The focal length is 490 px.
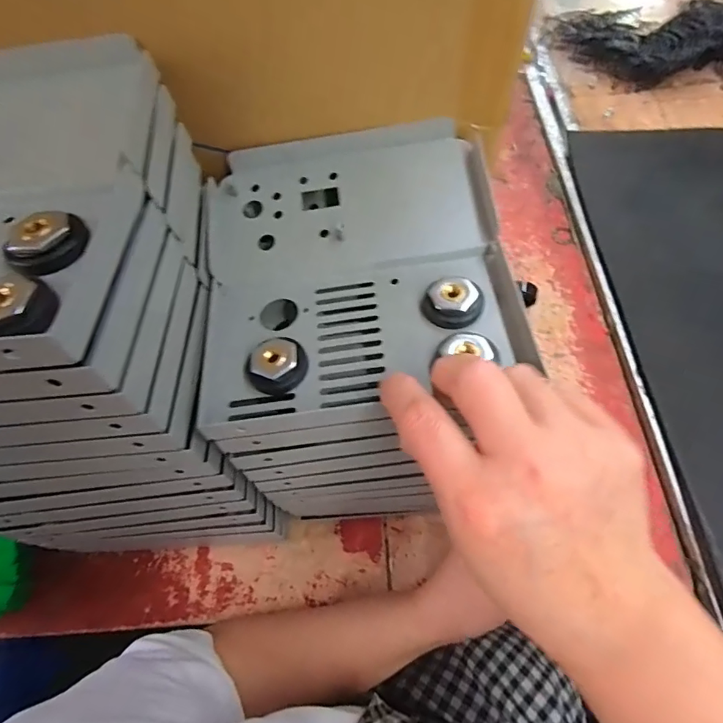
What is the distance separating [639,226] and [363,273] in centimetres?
38.8

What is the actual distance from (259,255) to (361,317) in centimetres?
7.1

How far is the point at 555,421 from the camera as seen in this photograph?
173mm

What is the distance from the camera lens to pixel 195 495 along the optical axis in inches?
10.76

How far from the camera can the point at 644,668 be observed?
0.164 m

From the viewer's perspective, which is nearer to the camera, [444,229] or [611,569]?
[611,569]

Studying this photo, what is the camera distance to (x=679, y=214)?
50.7cm

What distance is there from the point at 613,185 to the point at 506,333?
402mm

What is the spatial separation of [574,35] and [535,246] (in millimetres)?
359

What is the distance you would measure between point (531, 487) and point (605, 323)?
35.8 centimetres

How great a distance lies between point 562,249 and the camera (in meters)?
0.509

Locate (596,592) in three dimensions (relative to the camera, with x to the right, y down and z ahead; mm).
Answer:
(83, 81, 171)

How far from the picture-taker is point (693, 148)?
549 millimetres

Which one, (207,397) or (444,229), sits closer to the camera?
(207,397)

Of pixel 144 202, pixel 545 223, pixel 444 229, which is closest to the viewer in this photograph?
pixel 144 202

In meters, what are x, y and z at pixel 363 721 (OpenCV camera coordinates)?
(0.001, 0.201, 0.271)

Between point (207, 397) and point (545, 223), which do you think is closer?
point (207, 397)

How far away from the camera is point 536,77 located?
0.623m

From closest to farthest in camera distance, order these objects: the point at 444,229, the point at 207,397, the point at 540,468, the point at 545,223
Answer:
the point at 540,468, the point at 207,397, the point at 444,229, the point at 545,223

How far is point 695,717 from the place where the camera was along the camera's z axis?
156 mm

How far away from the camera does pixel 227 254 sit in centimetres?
27.0

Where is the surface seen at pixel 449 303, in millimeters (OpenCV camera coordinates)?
(44, -29, 244)

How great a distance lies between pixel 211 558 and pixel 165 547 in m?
0.043
